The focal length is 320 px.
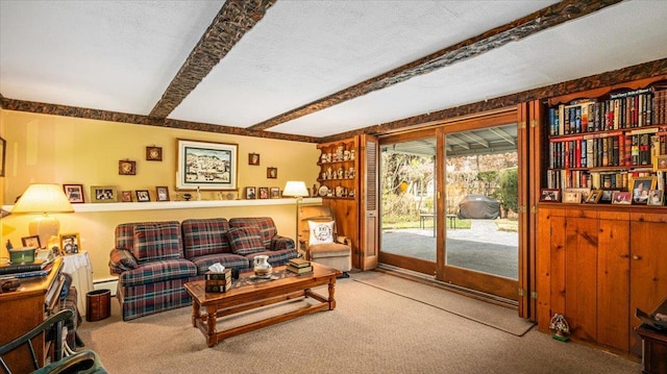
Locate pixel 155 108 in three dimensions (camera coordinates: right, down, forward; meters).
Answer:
(-2.17, -0.96, 3.91)

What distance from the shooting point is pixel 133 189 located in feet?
14.4

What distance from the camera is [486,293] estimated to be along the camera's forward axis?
398cm

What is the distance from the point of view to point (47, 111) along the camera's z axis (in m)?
3.82

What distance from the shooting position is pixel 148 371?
2346 mm

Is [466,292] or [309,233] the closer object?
[466,292]

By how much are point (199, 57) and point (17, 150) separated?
9.85 feet

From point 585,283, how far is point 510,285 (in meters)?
1.00

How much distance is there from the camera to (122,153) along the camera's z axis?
4312mm

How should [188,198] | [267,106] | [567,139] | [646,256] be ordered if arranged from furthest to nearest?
[188,198], [267,106], [567,139], [646,256]

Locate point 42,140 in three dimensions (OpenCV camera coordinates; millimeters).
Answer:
(-3471, -559, 3811)

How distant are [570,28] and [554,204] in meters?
1.62

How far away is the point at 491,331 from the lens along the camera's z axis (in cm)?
300

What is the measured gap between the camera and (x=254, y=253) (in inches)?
168

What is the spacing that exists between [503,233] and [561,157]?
124 centimetres

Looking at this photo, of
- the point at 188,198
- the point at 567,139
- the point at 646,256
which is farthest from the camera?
the point at 188,198

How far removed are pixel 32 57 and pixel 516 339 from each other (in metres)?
4.68

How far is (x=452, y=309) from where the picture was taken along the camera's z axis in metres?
3.53

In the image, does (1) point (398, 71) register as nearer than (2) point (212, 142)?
Yes

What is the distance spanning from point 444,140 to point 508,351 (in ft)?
8.88

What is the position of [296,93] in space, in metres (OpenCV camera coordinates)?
(-0.40, -1.01, 3.43)

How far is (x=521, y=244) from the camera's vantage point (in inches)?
133

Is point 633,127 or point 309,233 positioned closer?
point 633,127
